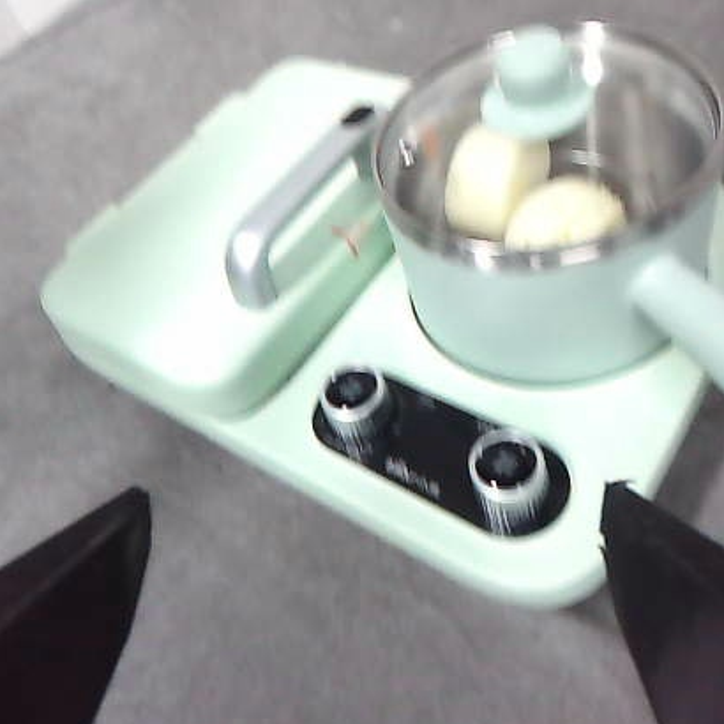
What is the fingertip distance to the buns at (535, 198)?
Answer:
10.9 inches
